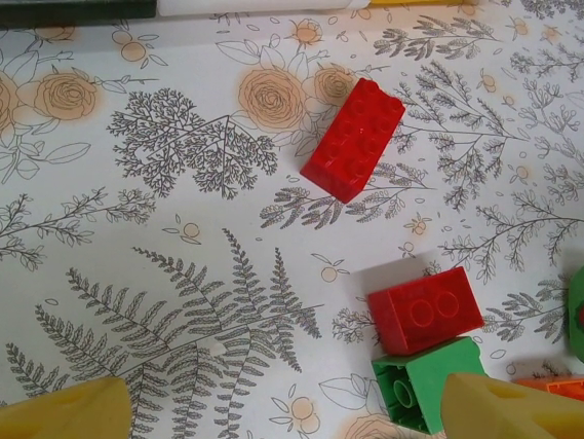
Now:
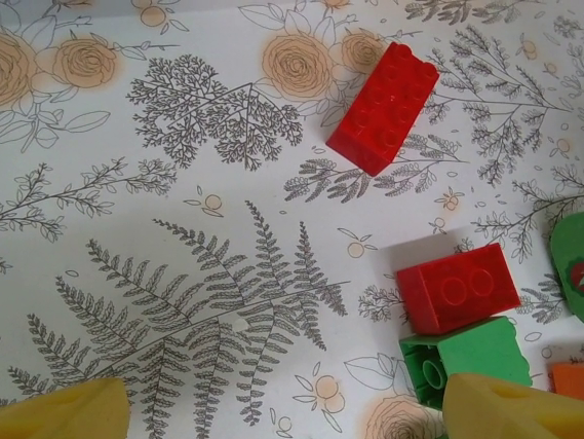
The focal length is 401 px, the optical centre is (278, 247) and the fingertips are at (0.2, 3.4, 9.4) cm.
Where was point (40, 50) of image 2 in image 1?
[22, 84]
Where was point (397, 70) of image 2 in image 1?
[365, 104]
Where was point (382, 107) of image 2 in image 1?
[351, 139]
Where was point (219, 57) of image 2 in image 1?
[197, 90]
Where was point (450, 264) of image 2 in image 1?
[417, 287]
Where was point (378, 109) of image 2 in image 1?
[347, 141]
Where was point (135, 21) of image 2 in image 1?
[116, 56]
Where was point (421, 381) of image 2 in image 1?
[392, 400]
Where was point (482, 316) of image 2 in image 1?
[448, 336]
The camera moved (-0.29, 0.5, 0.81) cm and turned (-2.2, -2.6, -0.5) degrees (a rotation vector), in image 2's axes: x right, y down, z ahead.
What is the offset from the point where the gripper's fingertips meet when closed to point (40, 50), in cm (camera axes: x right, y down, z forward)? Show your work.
Same point in image 1: (22, 84)
Lens distortion: small
Without the rotation = (22, 84) rotated by (2.2, 2.6, 0.5) degrees = (44, 68)
Shift in y = 68 − 50 = 18 px
Pixels from centre = 68 − 247 = -179 px
Depth = (focal length × move down − pixels from centre × move ahead) / shift = (401 × 0.5 − (-179) × 0.81) / 18 = (200.5 − (-144.99)) / 18 = 345.49 / 18 = 19.2 cm
Right of the camera ≈ -11.6 cm
Down from the camera ≈ -9.5 cm
From the fingertips = (right, down, depth) − fingertips = (-11.6, -9.5, 19.2) − (0.2, 3.4, 9.4) = (-11.8, -12.9, 9.8) cm
Between the fingers? no
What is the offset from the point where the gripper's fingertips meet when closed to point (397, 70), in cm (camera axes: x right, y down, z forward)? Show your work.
Same point in image 1: (365, 104)
Lens distortion: small
Without the rotation = (365, 104) rotated by (2.2, 2.6, 0.5) degrees = (387, 86)
Shift in y = 86 − 70 = 16 px
Pixels from centre = 86 − 247 = -161 px
Depth = (focal length × move down − pixels from centre × move ahead) / shift = (401 × 0.5 − (-161) × 0.81) / 16 = (200.5 − (-130.41)) / 16 = 330.91 / 16 = 20.7 cm
Right of the camera = (x − centre x) × depth / focal length = (397 − 278) × 20.7 / 401 = 6.1 cm
Down from the camera = (y − centre y) × depth / focal length = (70 − 247) × 20.7 / 401 = -9.1 cm
From the fingertips = (right, down, depth) − fingertips = (6.1, -9.1, 20.7) − (0.2, 3.4, 9.4) = (5.9, -12.5, 11.3) cm
Between the fingers? no
